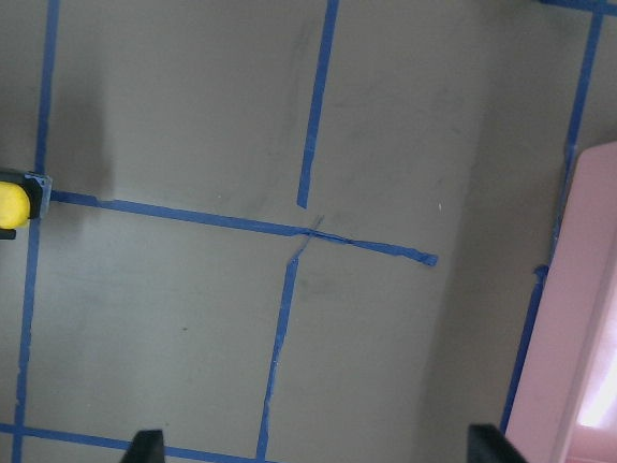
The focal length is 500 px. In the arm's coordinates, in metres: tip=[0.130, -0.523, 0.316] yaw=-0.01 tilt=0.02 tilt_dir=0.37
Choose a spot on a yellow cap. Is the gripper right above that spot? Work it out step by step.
Yellow cap: at (2, 203)
Spot straight below the gripper: (284, 289)
Offset right in the image: about -0.214 m
Offset up in the image: about 0.084 m
Image right, in the arm's axes = (cos(yaw), sin(yaw)) = (cos(-0.01), sin(-0.01)) = (1.000, -0.010)
Image up, in the arm's axes = (-sin(yaw), cos(yaw)) = (0.010, 1.000)
Move = offset right * image right + offset up * image up = -0.214 * (1.000, -0.010) + 0.084 * (0.010, 1.000) = (-0.213, 0.086) m
Goal = tip + move = (0.130, -0.523) + (-0.213, 0.086) = (-0.083, -0.437) m
Length of the move = sqrt((-0.213)^2 + 0.086^2) = 0.230 m
Lined up (within 0.02 m)? 0.230 >= 0.02, so no
